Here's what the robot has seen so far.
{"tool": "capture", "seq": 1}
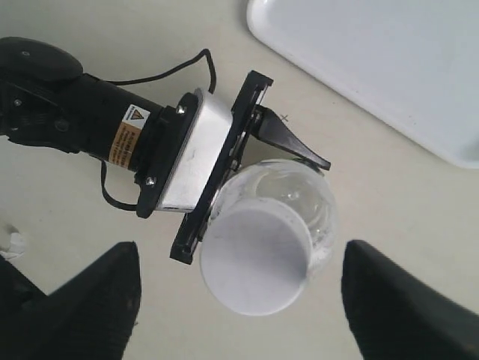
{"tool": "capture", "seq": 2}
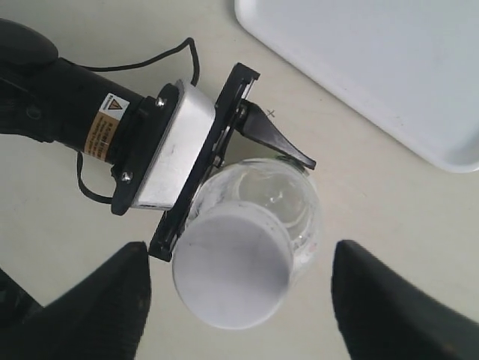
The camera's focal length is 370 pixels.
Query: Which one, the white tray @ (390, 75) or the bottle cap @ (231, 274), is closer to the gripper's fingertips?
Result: The bottle cap
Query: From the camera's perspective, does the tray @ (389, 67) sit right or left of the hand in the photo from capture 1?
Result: Right
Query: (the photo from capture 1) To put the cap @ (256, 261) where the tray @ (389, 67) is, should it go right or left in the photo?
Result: Right
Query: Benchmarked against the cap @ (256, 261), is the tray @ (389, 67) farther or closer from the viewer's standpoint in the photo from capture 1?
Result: Farther
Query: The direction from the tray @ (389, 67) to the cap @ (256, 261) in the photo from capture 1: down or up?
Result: Down
